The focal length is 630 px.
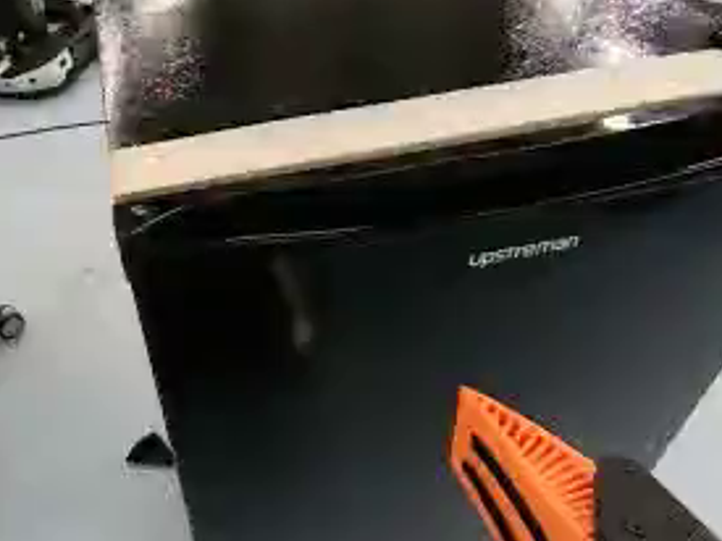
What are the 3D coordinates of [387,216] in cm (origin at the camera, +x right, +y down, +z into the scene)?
(1.2, -2.9, 35.1)

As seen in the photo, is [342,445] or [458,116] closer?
[458,116]

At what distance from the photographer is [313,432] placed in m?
0.46

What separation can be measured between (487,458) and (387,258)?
0.668 feet

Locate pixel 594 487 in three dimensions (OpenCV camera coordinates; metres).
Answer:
(0.048, 0.047, 0.150)

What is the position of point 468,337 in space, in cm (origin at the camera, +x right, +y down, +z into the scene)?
(6.7, 4.4, 44.0)

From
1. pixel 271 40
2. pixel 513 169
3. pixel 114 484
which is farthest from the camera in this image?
pixel 114 484

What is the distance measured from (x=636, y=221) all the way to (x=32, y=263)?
1342 millimetres

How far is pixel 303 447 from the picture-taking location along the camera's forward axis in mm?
466

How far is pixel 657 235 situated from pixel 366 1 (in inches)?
10.76

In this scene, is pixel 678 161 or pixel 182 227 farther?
pixel 678 161

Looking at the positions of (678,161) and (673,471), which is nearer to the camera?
(678,161)

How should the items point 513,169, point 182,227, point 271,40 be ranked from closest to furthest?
1. point 182,227
2. point 513,169
3. point 271,40

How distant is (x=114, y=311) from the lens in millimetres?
1293

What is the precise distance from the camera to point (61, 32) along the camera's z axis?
212.6cm

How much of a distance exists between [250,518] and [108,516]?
57.8 centimetres

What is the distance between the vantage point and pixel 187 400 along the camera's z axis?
391mm

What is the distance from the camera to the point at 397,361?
0.43 meters

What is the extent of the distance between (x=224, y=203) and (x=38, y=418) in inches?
38.16

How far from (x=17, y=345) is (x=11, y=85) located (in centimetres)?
116.4

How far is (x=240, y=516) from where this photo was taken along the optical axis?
50.2 cm

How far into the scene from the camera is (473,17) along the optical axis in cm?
49.9

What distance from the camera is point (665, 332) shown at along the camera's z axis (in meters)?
0.52
